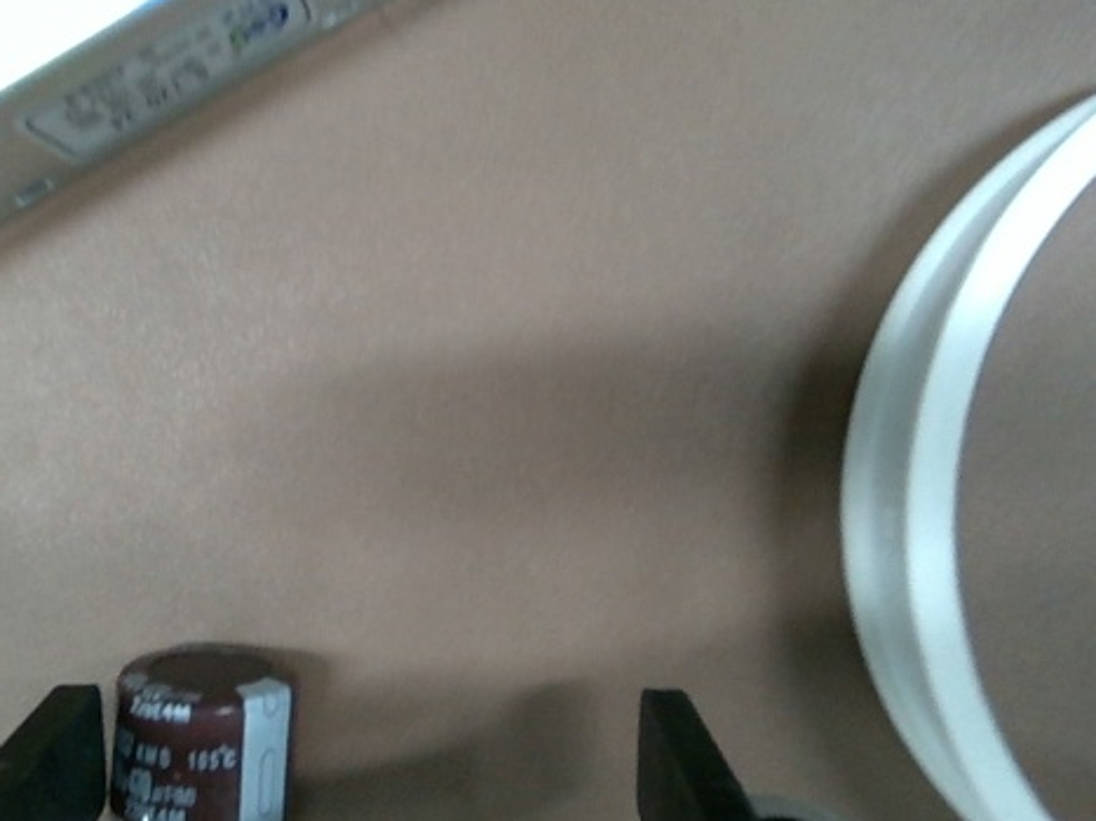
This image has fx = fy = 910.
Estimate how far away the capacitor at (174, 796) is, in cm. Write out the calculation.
Real size ≈ 2.7 cm
Edges: (110, 794), (286, 802)
Size in the image = √((286 − 110)² + (802 − 794)²) = 176 px
Distance = focal length × real size / size in the image = 910 × 2.7 / 176 = 14.0 cm
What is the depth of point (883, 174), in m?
0.16
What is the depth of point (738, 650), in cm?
16.3
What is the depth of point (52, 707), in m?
0.14
